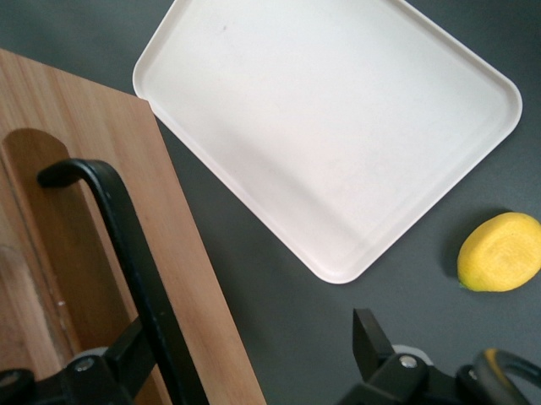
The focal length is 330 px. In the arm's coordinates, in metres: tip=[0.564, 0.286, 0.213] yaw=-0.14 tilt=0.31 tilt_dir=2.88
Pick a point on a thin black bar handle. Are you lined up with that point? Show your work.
Thin black bar handle: pixel (161, 325)
Where the gripper would land: (328, 231)
Offset right in the picture ~ -0.016 m
Offset up in the picture ~ 0.014 m (as if seen from straight overhead; perspective puts the point's pixel below the landing spot)
Picture right, in the arm's axes = (cos(yaw), sin(yaw)) = (cos(-0.14), sin(-0.14)) = (0.990, -0.140)
Picture up, in the arm's axes = (-sin(yaw), cos(yaw)) = (0.140, 0.990)
Move = offset right * picture right + offset up * picture up = -0.016 * (0.990, -0.140) + 0.014 * (0.140, 0.990) = (-0.014, 0.016) m
Target = tip + move = (0.564, 0.286) + (-0.014, 0.016) = (0.550, 0.302) m
Distance to move = sqrt((-0.014)**2 + 0.016**2) = 0.021 m
Lined up (within 0.02 m)? 0.021 >= 0.02, so no
